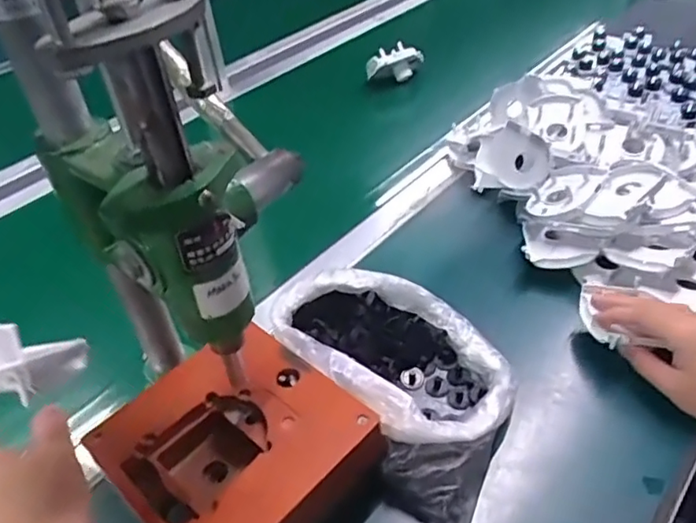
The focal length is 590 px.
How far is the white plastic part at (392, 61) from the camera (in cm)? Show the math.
Edges: (367, 61), (423, 61)
Actual size ≈ 9.3 cm
Apparent size = 423 - 367 = 56 px
Depth = focal length × actual size / apparent size = 590 × 9.3 / 56 = 98.0 cm
